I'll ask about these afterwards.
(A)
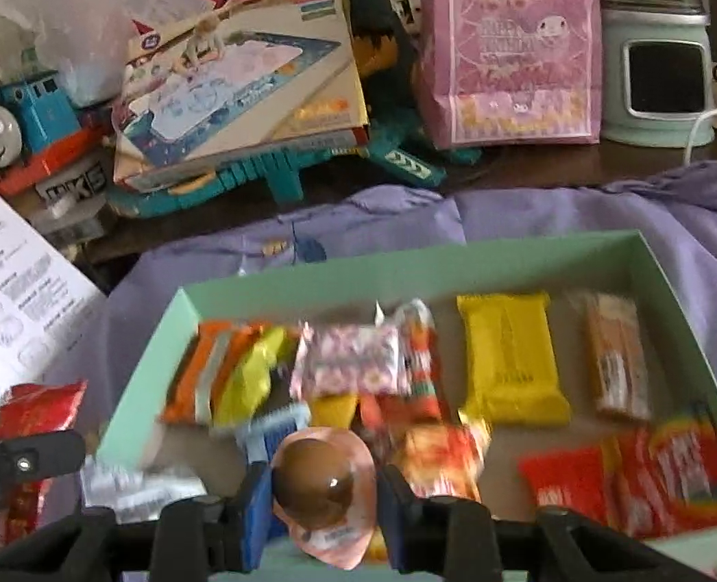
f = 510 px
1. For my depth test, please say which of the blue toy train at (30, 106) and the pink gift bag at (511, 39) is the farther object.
The blue toy train.
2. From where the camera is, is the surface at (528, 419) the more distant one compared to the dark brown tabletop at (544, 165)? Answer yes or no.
No.
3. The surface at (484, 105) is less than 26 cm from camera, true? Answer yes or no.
No.
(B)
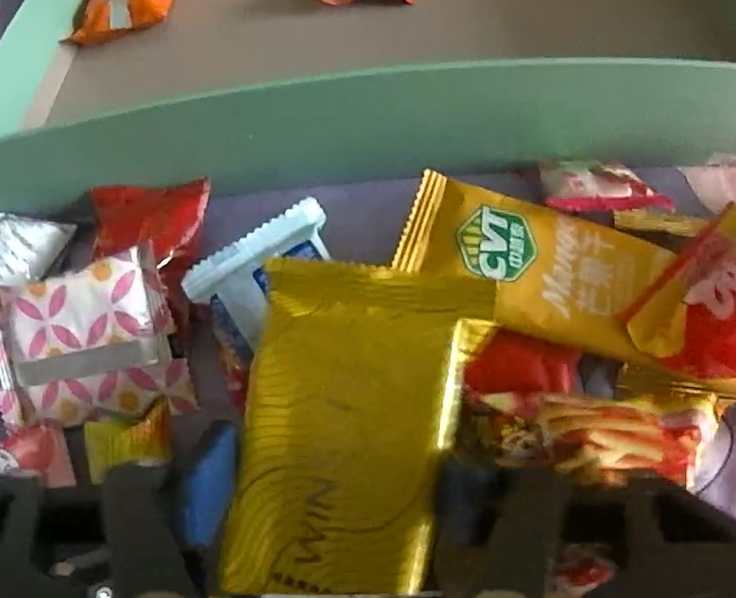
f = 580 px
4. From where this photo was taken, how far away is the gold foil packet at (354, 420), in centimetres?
Approx. 12.6 cm.
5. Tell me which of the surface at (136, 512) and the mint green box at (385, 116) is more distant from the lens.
The mint green box at (385, 116).
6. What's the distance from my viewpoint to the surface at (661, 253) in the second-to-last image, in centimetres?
Approx. 38.2 cm.
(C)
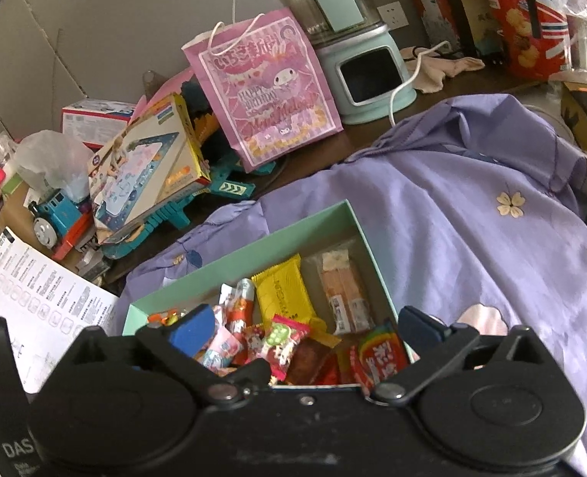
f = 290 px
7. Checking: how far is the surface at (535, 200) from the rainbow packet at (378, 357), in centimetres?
Approx. 25.9 cm.
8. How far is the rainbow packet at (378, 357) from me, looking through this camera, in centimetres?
Approx. 21.6 cm.
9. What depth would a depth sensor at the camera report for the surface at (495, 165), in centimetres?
Approx. 29.7 cm.
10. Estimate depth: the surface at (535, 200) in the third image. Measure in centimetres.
Approx. 24.2 cm.
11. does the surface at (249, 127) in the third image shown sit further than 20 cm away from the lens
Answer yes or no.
Yes.
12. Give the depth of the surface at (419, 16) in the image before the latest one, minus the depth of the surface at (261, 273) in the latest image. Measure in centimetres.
-9.7 cm.
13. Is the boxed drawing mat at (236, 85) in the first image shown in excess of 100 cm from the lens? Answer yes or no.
No.
